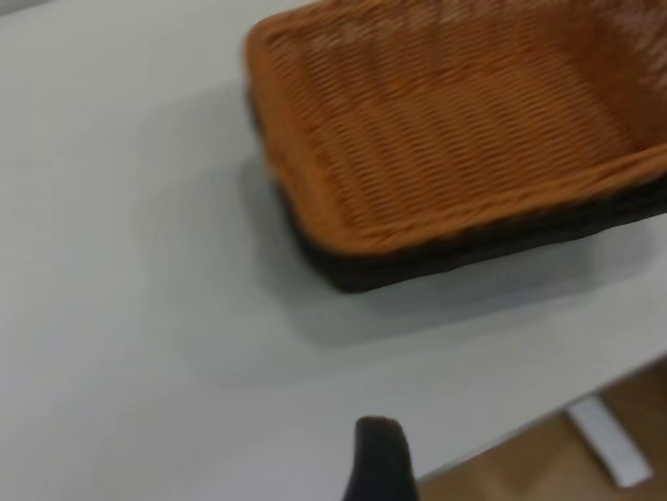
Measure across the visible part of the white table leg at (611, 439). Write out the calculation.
Actual span ≈ 6.8 cm
Edge pixels: (595, 452), (623, 431)
Span in pixels = √((623 − 595)² + (452 − 431)²) = 35 px
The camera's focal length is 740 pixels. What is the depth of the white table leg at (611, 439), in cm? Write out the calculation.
Distance from the camera = focal length × actual span ÷ span in pixels = 740 × 6.8 ÷ 35 = 143.8 cm
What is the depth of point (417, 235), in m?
0.46
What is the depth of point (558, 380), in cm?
54.8
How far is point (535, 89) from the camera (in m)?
0.60
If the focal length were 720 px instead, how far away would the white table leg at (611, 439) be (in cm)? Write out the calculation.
Distance from the camera = focal length × actual span ÷ span in pixels = 720 × 6.8 ÷ 35 = 139.9 cm
